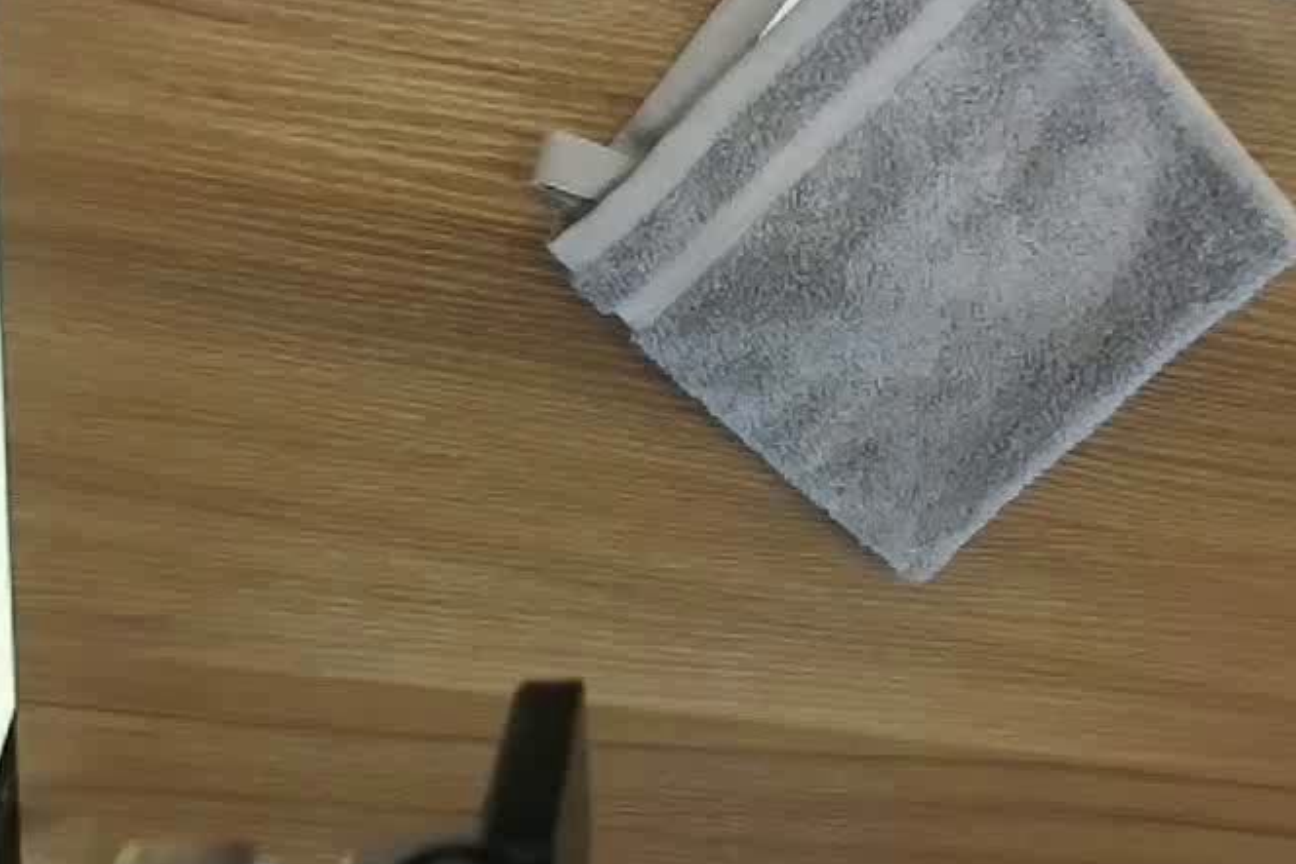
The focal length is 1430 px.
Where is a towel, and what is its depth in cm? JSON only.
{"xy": [951, 238], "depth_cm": 43.5}
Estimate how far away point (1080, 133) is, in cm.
42.2
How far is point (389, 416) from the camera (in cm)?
46.1
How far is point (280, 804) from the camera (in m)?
0.523
